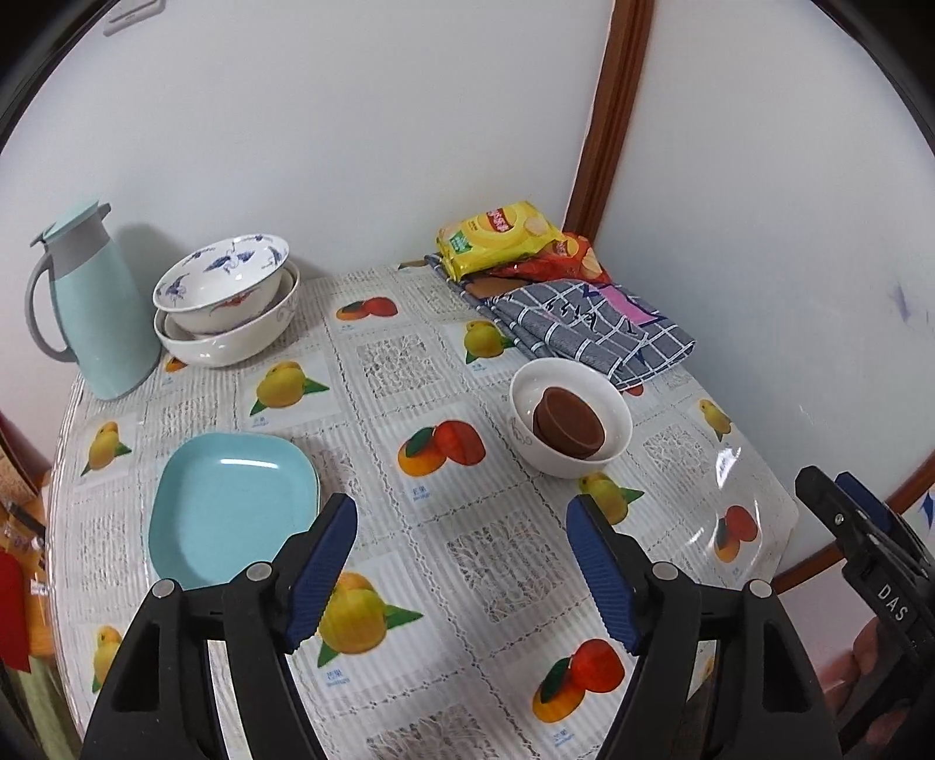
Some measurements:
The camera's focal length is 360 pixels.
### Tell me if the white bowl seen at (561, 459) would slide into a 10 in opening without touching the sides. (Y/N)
Y

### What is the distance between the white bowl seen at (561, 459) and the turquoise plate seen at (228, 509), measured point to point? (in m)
Approximately 0.272 m

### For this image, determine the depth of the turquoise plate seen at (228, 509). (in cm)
Approximately 23.9 cm

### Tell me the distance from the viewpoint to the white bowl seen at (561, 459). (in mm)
Approximately 273 mm

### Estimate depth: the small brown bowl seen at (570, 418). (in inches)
Approximately 12.3 in

